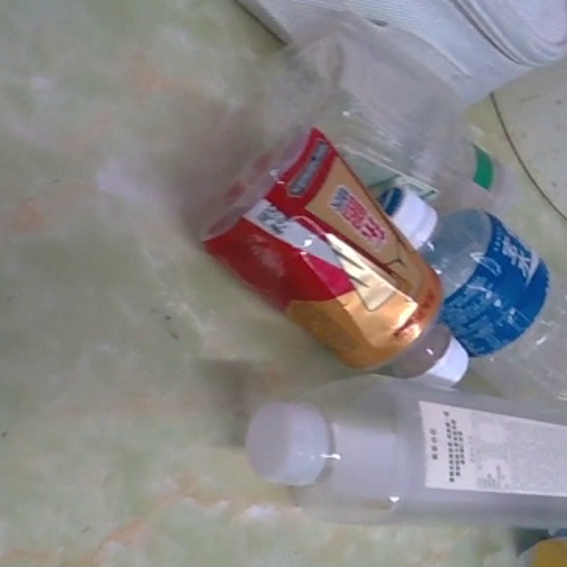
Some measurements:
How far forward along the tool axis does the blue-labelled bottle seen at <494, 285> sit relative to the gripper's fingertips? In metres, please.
0.194 m ahead.
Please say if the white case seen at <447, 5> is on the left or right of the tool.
Right for the white case seen at <447, 5>.
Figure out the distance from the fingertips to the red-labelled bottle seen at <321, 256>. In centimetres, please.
Around 15.8 cm, I'd say.
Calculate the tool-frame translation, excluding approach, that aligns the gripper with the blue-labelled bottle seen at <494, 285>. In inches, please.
To center the blue-labelled bottle seen at <494, 285> on the tool axis, the gripper moves 5.0 in right and 1.7 in down.
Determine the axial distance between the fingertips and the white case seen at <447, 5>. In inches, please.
Close to 10.0 in.
